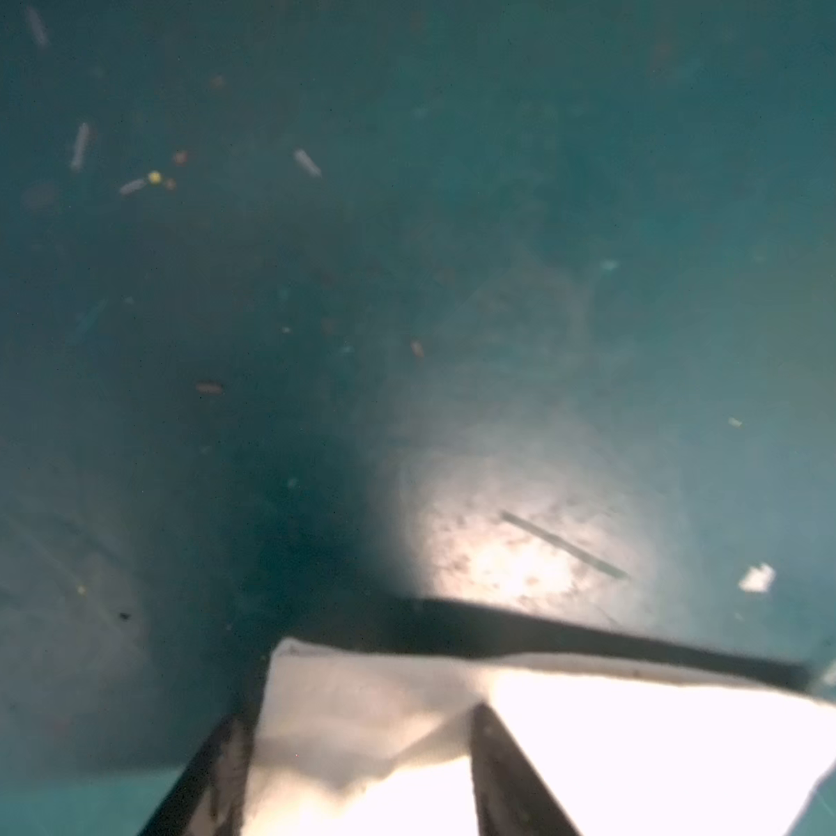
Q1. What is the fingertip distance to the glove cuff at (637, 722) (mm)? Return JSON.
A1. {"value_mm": 57}

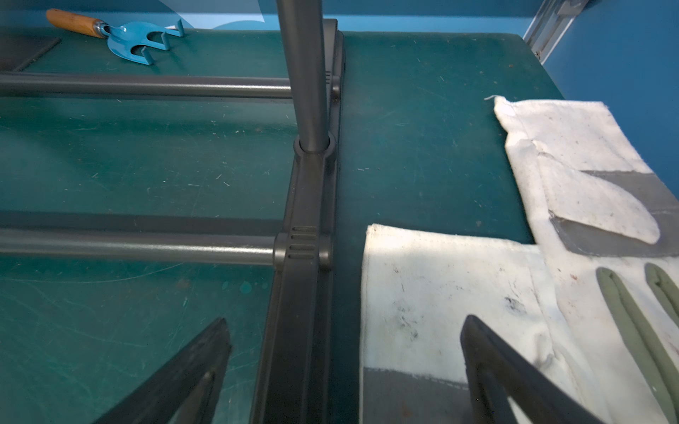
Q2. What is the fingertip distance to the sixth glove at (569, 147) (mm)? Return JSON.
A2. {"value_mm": 274}

